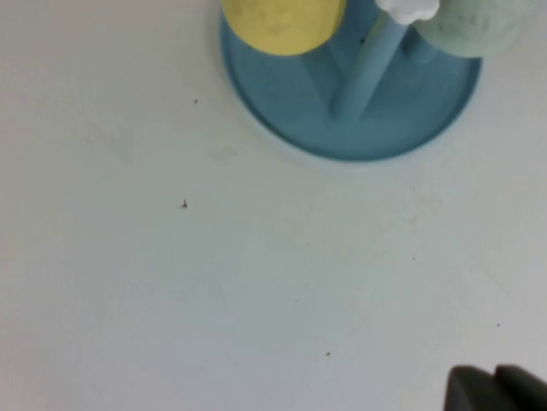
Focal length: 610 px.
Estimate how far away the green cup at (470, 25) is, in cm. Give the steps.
True span ≈ 6.4 cm
Edge pixels: (415, 25), (524, 25)
Apparent span = 524 - 415 = 109 px
Depth = focal length × true span / apparent span = 610 × 6.4 / 109 = 35.8 cm
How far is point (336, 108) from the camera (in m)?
0.43
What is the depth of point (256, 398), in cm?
39.6
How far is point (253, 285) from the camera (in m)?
0.41
